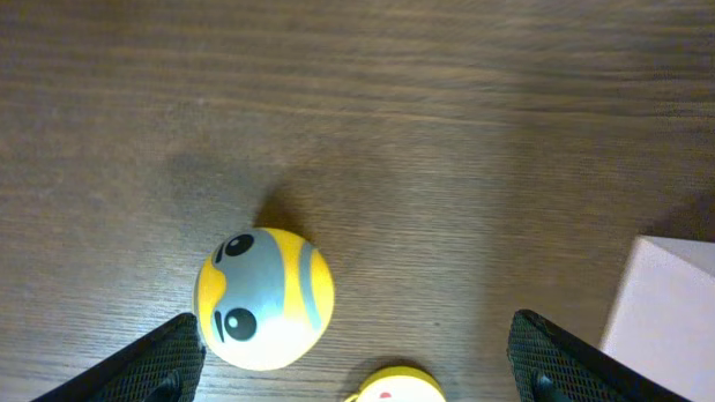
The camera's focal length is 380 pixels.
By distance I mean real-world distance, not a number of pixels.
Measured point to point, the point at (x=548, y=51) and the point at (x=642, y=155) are 64 millimeters apart.
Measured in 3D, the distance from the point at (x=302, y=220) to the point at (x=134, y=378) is 121 millimeters.
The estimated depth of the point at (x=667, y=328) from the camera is 162 millimeters.
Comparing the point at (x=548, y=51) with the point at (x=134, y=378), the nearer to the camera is the point at (x=134, y=378).
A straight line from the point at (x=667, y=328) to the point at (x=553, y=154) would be 90 millimeters long.
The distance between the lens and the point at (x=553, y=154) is 168 millimeters.
